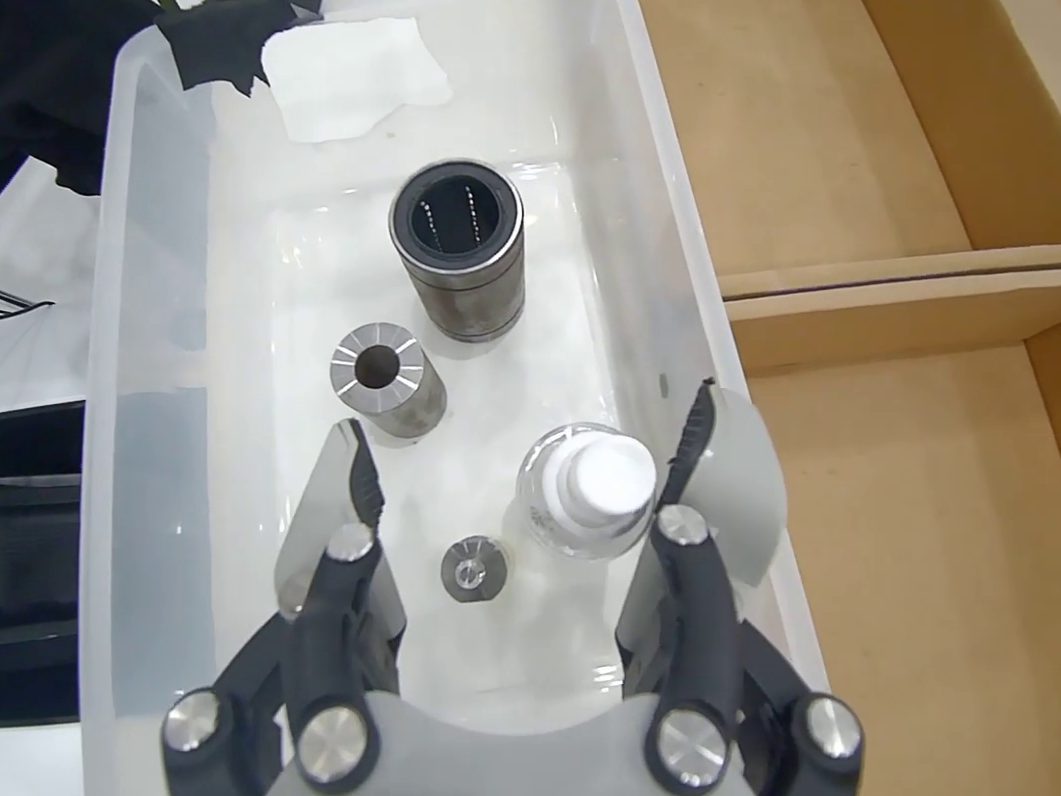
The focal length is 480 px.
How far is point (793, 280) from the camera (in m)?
0.174
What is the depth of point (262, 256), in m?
0.255
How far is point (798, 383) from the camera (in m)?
0.231
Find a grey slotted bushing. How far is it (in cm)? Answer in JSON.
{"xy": [387, 377], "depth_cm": 19.9}
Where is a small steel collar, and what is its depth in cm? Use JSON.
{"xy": [472, 569], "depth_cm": 17.2}
